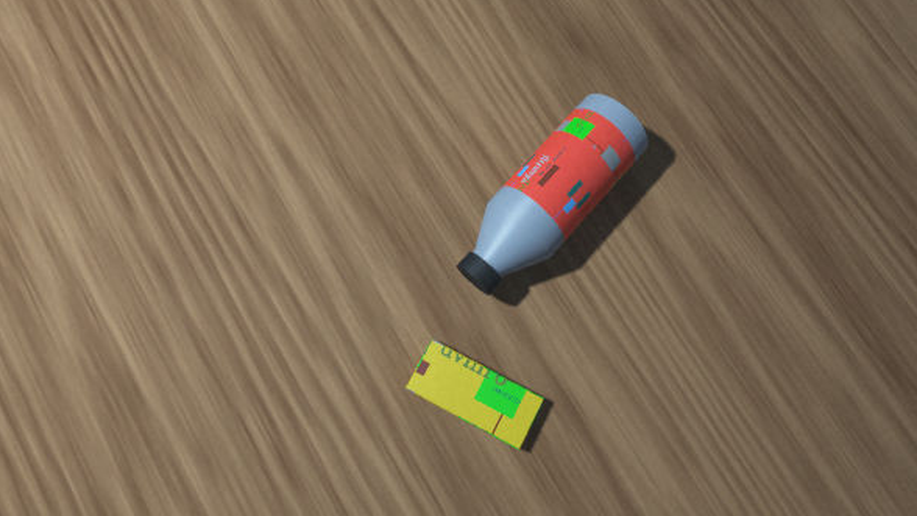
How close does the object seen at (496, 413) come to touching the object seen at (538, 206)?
0.04 m
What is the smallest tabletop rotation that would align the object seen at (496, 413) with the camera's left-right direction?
28 deg
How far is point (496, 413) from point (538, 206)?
0.14 m
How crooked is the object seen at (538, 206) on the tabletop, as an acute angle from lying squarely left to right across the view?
48 deg
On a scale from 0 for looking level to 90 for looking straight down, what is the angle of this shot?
79 deg
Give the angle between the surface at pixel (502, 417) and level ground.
0 deg
